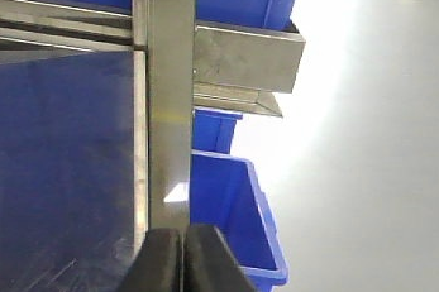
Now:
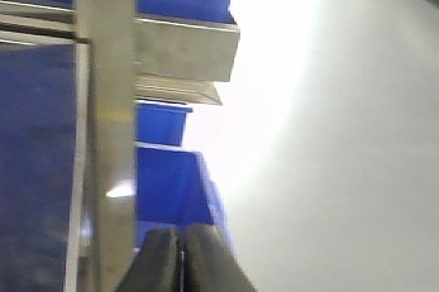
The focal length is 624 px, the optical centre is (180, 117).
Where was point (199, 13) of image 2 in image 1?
[259, 21]
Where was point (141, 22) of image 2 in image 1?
[199, 29]
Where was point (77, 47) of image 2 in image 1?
[135, 54]
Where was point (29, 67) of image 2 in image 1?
[85, 74]
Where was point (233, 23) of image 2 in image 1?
[295, 32]
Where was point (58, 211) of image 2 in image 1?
[122, 232]
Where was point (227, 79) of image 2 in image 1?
[289, 90]
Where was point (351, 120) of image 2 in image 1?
[398, 129]
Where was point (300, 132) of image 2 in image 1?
[345, 140]
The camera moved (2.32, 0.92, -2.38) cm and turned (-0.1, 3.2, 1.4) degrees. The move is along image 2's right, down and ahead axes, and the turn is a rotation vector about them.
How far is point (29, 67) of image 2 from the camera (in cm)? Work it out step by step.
Match in image 1: (85, 74)
Lens distortion: small
Corrected for the turn = (85, 74) rotated by (0.1, -3.2, -1.4) degrees = (48, 75)
Disparity in x = 48 - 29 = 19 px
Pixels from centre = 48 - 180 = -132 px
Depth = (focal length * move right - pixels from centre * move ahead) / disparity = (624 * 2.32 - (-132) * (-2.38)) / 19 = (1447.68 - 314.16) / 19 = 1133.52 / 19 = 59.7 cm
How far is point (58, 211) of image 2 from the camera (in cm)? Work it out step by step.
Match in image 1: (122, 232)
Lens distortion: small
Corrected for the turn = (122, 232) rotated by (0.1, -3.2, -1.4) degrees = (89, 233)
Disparity in x = 89 - 58 = 31 px
Pixels from centre = 89 - 180 = -91 px
Depth = (focal length * move right - pixels from centre * move ahead) / disparity = (624 * 2.32 - (-91) * (-2.38)) / 31 = (1447.68 - 216.58) / 31 = 1231.1 / 31 = 39.7 cm
